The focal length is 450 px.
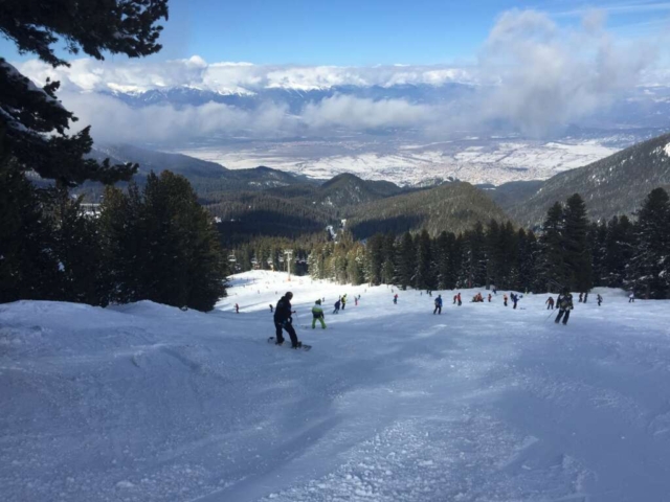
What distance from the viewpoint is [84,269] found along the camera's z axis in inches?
1073

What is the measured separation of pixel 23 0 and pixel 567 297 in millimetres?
22132

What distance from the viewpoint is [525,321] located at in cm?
2333

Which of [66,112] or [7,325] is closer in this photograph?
[66,112]

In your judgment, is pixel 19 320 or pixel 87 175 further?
pixel 19 320

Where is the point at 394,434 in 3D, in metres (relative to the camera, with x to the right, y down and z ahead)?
(1.02, 3.18, 7.71)

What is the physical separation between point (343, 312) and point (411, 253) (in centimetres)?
3748

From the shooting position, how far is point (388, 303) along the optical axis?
149 ft

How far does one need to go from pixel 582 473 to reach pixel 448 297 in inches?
1785

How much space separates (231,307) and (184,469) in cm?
6050

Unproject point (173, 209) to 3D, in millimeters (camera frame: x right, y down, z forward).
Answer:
(-12068, -3085, 33281)

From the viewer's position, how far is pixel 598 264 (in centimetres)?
5975

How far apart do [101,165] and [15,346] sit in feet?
17.2

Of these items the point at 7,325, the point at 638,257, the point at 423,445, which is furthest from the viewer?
the point at 638,257

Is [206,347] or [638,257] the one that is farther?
[638,257]

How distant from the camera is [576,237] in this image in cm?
4891

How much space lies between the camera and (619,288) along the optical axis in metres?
54.0

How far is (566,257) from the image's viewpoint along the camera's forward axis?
4866 centimetres

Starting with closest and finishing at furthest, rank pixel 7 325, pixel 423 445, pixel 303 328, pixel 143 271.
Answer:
1. pixel 423 445
2. pixel 7 325
3. pixel 303 328
4. pixel 143 271

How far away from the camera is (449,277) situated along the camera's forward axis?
68.6 meters

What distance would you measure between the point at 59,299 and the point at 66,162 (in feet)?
66.5

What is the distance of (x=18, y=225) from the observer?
26.6 ft

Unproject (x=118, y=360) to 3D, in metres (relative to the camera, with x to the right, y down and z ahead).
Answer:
(-5.26, 2.66, 10.85)
